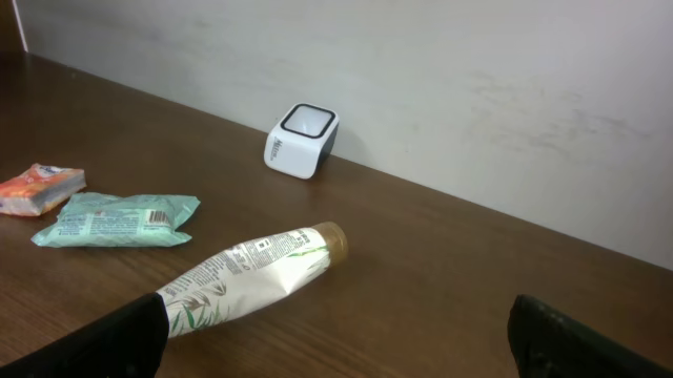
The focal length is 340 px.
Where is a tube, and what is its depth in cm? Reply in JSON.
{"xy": [258, 271], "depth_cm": 30.0}
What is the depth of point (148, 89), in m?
0.776
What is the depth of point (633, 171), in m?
0.509
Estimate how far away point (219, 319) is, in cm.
26.3
